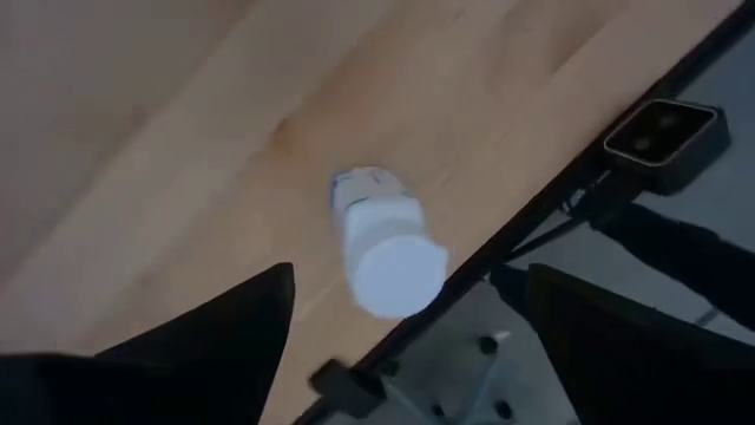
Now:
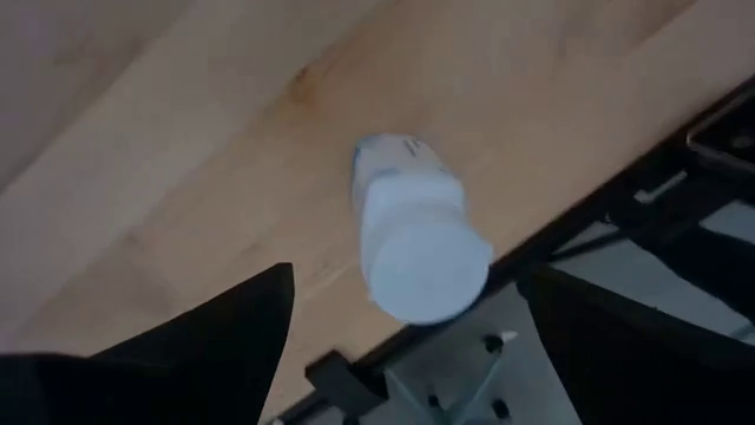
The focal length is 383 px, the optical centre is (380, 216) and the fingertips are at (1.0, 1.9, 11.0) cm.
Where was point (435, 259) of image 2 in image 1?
[404, 265]
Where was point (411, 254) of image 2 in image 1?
[384, 263]
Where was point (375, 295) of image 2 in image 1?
[359, 298]
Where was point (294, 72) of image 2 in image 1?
[276, 122]
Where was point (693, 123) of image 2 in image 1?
[612, 126]
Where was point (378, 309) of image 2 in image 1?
[363, 311]
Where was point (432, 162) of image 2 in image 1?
[395, 188]
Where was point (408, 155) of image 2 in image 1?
[375, 184]
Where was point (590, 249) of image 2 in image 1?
[545, 242]
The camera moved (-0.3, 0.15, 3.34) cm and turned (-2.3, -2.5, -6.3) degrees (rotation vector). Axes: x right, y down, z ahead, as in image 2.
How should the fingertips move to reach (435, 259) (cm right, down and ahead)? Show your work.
In image 1: (404, 265)
Lens distortion: small
Corrected for the turn = (404, 265) rotated by (2.3, 2.5, 6.3) degrees = (416, 253)
Shift in x = 416 - 435 = -19 px
Pixels from centre = 416 - 380 = 36 px
Depth = (focal length · move right - pixels from centre · move ahead) / shift = (383 · (-0.3) - 36 · 3.34) / (-19) = (-114.9 - 120.24) / (-19) = -235.14 / (-19) = 12.4 cm
Right of the camera = (x - centre x) · depth / focal length = (435 - 380) · 12.4 / 383 = 1.8 cm
Down from the camera = (y - centre y) · depth / focal length = (259 - 216) · 12.4 / 383 = 1.4 cm
From the fingertips = (right, down, depth) - fingertips = (1.8, 1.4, 12.4) - (1.0, 1.9, 11.0) = (0.8, -0.5, 1.4) cm
Would closing now pinch that exact spot? no
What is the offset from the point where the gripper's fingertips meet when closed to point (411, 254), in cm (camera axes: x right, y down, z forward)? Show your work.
In image 1: (384, 263)
Lens distortion: small
Corrected for the turn = (384, 263) rotated by (2.3, 2.5, 6.3) degrees = (396, 249)
Shift in x = 396 - 411 = -15 px
Pixels from centre = 396 - 380 = 16 px
Depth = (focal length · move right - pixels from centre · move ahead) / shift = (383 · (-0.3) - 16 · 3.34) / (-15) = (-114.9 - 53.44) / (-15) = -168.34 / (-15) = 11.2 cm
Right of the camera = (x - centre x) · depth / focal length = (411 - 380) · 11.2 / 383 = 0.9 cm
Down from the camera = (y - centre y) · depth / focal length = (254 - 216) · 11.2 / 383 = 1.1 cm
From the fingertips = (right, down, depth) - fingertips = (0.9, 1.1, 11.2) - (1.0, 1.9, 11.0) = (-0.1, -0.8, 0.2) cm
Would closing now pinch that exact spot? yes
